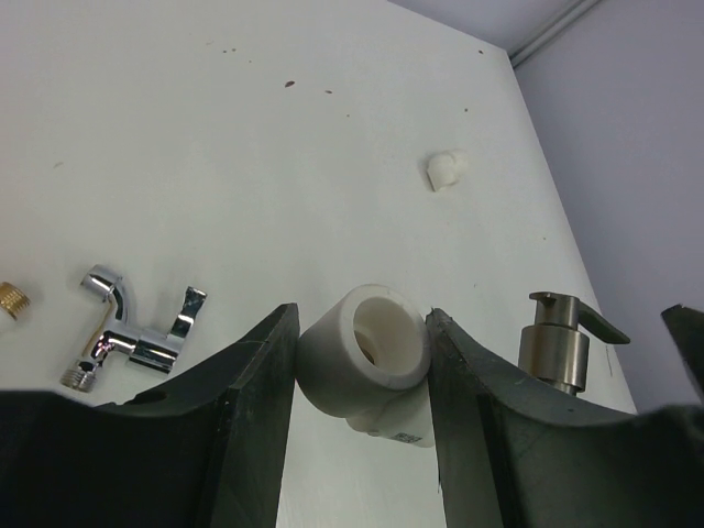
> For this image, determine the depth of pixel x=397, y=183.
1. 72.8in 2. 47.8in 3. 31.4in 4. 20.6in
4
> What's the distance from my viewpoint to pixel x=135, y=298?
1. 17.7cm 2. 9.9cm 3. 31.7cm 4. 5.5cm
3
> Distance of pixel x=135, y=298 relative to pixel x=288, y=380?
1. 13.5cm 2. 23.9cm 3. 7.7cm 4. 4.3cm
2
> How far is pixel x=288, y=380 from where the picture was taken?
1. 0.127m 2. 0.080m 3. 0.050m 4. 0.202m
1
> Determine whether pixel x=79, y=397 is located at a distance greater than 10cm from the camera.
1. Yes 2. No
1
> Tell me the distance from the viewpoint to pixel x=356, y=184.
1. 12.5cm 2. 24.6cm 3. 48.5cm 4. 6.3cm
3
